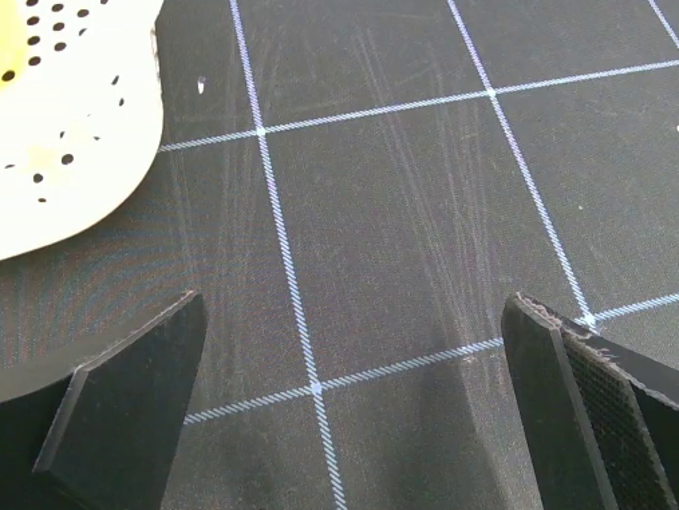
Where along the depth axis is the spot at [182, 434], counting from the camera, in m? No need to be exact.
The depth is 0.17 m.
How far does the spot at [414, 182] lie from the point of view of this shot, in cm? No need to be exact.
Estimated at 21 cm.
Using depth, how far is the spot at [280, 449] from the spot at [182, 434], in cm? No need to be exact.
Around 3 cm.
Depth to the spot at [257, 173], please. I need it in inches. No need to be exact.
8 in.
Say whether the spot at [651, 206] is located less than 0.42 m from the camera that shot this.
yes
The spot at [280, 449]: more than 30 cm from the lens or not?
no
